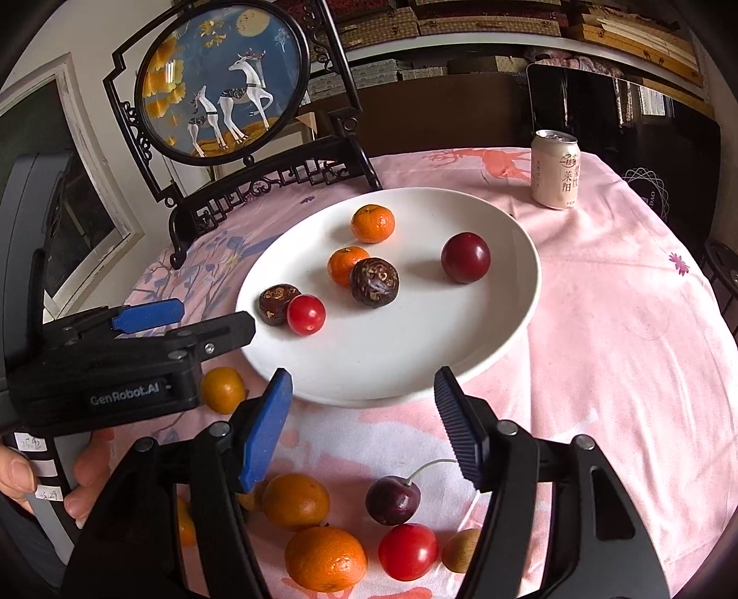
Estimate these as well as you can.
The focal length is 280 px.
Tell me how far into the scene the white plate at <485, 360> sits, measured from the camera. [millimetres]
Answer: approximately 139 mm
camera to the surface at <418, 403> distance pls
[millimetres]
Answer: approximately 165 mm
what depth is the surface at <586, 424> at
[millimetres]
Answer: approximately 120 mm
what's the gap in depth from the surface at <548, 384> to the surface at <200, 198>
[millimetres]
Answer: approximately 278 mm
What is the depth value of the surface at <568, 147>? [millimetres]
Answer: approximately 219 mm
Can you tell how far the surface at <343, 289> is from the camera? [millimetres]
Answer: approximately 253 mm
Are the camera and the surface at <310, 290> separated by more than 700 mm?
Answer: no
